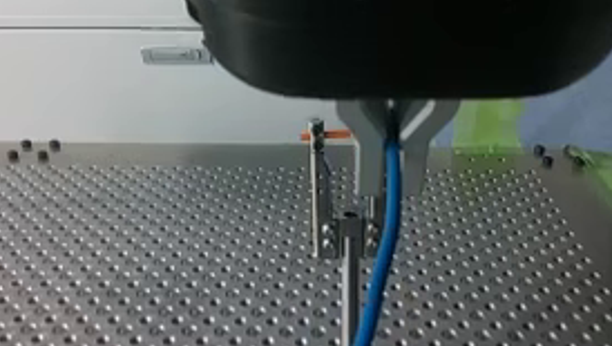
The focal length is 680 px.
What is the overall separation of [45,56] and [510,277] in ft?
3.089

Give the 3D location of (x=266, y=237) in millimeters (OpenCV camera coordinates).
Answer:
(-30, 50, 531)

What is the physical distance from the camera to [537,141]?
2.567 feet

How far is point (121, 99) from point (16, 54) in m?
0.185

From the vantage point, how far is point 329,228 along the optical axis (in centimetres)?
29.3

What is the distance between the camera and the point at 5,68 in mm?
1175

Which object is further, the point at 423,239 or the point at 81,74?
the point at 81,74

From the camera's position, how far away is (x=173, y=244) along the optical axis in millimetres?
525

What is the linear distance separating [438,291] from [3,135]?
3.274ft

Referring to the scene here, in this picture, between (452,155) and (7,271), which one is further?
(452,155)

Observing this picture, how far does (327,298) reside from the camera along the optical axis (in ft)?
1.493

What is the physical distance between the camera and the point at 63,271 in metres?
0.494

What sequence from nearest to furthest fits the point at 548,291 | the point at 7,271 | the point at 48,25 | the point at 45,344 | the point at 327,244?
the point at 327,244
the point at 45,344
the point at 548,291
the point at 7,271
the point at 48,25

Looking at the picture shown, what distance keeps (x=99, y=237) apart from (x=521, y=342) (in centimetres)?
32.2

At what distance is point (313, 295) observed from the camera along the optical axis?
457 millimetres

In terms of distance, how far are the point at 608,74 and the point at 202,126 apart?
2.159 ft

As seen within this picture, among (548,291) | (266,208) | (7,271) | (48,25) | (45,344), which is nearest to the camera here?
(45,344)

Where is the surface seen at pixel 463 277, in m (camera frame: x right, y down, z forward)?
(0.110, 0.073, 0.472)

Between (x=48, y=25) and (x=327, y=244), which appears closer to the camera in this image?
(x=327, y=244)

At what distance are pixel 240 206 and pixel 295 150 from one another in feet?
0.441

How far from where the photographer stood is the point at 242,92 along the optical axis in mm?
1159

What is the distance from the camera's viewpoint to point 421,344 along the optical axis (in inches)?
15.96

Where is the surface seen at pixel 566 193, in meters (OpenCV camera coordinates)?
(0.230, 0.018, 0.593)
